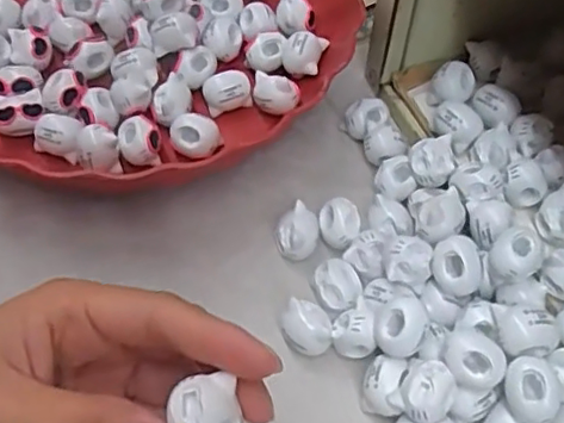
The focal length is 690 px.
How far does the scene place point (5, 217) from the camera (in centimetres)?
34.7

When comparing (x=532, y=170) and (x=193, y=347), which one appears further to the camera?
(x=532, y=170)

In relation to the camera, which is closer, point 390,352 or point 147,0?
point 390,352

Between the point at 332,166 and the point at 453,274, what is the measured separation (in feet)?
0.33

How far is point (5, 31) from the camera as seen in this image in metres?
0.39

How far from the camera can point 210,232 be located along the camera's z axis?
34.7 cm

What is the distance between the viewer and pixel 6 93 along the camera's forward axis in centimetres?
36.2

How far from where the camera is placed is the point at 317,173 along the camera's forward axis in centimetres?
36.6

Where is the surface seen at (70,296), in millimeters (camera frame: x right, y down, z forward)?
(-66, 26, 219)

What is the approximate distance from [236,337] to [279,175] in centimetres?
17.0

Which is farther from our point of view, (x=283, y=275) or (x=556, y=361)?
(x=283, y=275)

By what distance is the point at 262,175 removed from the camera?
36.2cm

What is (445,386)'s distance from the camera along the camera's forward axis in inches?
10.94

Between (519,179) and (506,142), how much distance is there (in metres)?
0.02

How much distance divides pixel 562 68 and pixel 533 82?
0.076 feet

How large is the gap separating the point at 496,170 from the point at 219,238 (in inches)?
5.50

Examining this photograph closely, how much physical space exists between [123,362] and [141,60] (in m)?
0.19

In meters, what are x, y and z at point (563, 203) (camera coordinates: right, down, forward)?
(0.131, -0.004, 0.316)

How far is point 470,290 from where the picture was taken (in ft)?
0.98

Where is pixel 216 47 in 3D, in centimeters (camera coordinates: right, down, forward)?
(-3.7, -9.3, 38.3)

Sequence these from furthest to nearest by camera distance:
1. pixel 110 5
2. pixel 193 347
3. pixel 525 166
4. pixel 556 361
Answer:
pixel 110 5, pixel 525 166, pixel 556 361, pixel 193 347

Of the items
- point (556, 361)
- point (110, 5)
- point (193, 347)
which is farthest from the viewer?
point (110, 5)

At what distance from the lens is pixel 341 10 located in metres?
0.38
